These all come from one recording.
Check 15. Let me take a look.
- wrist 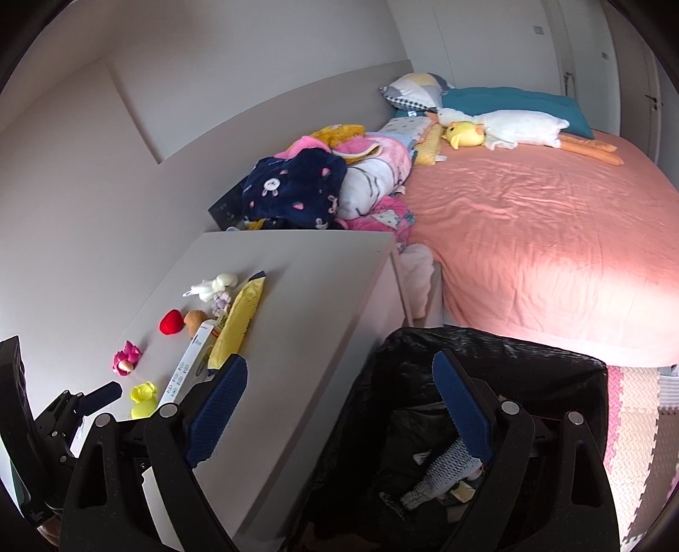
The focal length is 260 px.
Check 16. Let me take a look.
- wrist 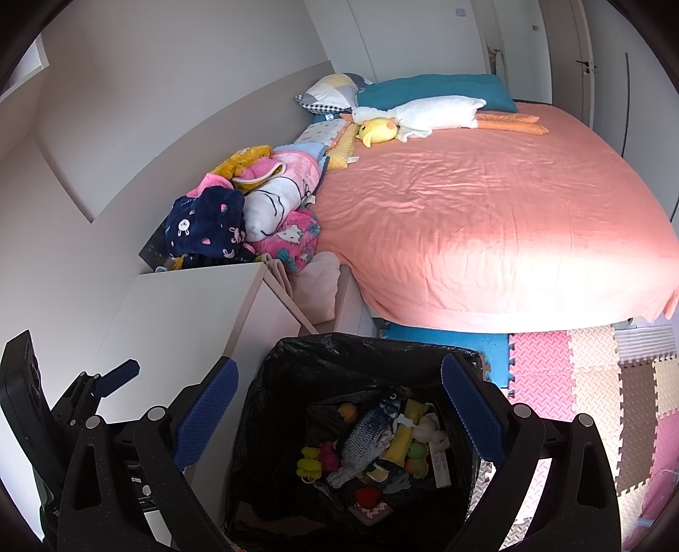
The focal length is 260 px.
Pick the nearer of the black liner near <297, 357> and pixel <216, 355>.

Pixel <216, 355>

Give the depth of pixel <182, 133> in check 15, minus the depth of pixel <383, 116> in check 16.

-27 inches

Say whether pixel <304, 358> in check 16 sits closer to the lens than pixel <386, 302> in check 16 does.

Yep

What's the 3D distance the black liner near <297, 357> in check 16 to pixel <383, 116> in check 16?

51 inches

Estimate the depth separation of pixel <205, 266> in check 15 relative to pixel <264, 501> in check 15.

11 inches

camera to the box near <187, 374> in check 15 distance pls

10 inches

